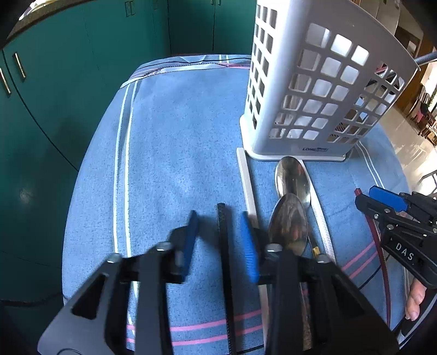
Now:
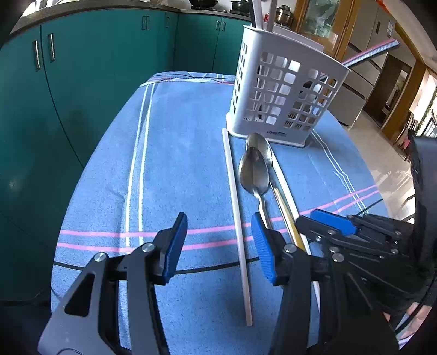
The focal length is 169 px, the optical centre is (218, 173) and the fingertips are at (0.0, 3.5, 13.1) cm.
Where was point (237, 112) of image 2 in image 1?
[260, 127]
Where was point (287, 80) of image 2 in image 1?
[346, 78]
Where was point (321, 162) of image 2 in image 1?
[363, 179]
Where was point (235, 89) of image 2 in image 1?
[252, 86]
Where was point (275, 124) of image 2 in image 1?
[316, 139]
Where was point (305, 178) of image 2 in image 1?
[349, 213]
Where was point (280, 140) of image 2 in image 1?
[318, 156]
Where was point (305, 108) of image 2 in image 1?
[359, 117]
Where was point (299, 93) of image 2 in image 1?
[357, 98]
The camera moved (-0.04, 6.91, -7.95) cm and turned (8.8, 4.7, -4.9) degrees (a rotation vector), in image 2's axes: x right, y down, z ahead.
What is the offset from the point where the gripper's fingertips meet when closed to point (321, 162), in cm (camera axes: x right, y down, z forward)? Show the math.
Same point in image 1: (363, 179)
Lens distortion: too large to triangulate
Depth by eye ≈ 24.7 cm
Right of the camera ≈ 17.4 cm
Down from the camera ≈ -1.8 cm
Offset = (right, down, depth) − fingertips = (17.4, -1.8, 24.7) − (0.0, 3.5, 13.1) = (17.4, -5.3, 11.6) cm
Would closing now pinch that exact spot? no
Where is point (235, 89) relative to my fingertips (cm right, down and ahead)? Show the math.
Same point in image 1: (252, 86)
Lens distortion: too large to triangulate
Depth by eye ≈ 22.6 cm
Right of the camera ≈ 2.4 cm
Down from the camera ≈ -12.3 cm
Offset = (right, down, depth) − fingertips = (2.4, -12.3, 22.6) − (0.0, 3.5, 13.1) = (2.4, -15.8, 9.5) cm
Would closing now pinch that exact spot? no
